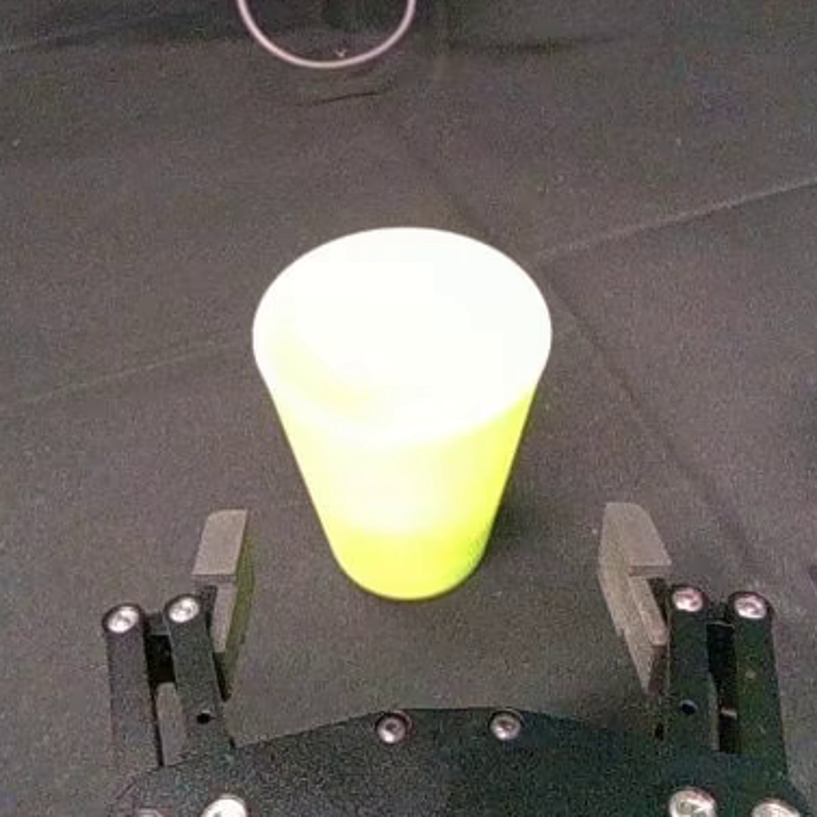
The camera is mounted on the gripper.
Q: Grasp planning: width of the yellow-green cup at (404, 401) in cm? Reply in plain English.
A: My estimate is 5.8cm.
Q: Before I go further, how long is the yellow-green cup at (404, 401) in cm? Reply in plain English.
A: I'd put the yellow-green cup at (404, 401) at 8.2cm.
